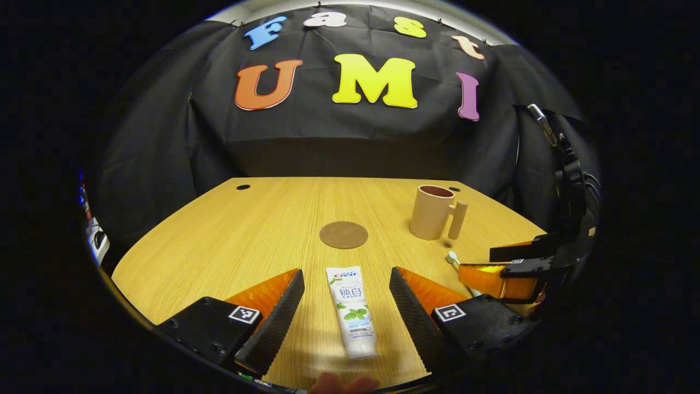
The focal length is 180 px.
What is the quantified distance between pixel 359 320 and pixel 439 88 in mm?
880

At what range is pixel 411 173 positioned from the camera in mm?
695

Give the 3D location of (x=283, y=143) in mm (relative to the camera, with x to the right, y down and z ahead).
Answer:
(-240, -243, 581)

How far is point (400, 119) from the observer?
58.9cm

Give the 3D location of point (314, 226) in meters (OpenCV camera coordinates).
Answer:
(-0.066, 0.054, 0.332)

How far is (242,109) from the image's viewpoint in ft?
1.664

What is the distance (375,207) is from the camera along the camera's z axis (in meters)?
0.428

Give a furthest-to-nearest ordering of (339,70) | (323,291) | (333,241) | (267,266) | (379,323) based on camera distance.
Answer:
1. (339,70)
2. (333,241)
3. (267,266)
4. (323,291)
5. (379,323)

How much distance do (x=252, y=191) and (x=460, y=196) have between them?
68.3cm

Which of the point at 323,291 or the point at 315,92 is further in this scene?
the point at 315,92

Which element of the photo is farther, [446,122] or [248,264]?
[446,122]

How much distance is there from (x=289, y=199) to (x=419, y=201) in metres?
0.318

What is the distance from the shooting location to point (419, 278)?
0.117 meters

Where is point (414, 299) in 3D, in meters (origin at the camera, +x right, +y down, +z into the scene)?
(0.042, 0.070, 0.089)

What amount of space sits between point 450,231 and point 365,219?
0.178 m

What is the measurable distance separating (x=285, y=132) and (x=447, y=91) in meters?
0.714

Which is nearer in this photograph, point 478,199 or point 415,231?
point 415,231

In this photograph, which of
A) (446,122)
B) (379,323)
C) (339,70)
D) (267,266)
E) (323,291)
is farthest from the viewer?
(446,122)

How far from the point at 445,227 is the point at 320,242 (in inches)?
10.43

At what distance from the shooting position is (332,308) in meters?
0.164

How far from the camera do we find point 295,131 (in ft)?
1.885

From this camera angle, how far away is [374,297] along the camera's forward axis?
7.23 inches

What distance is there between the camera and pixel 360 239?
29.9cm
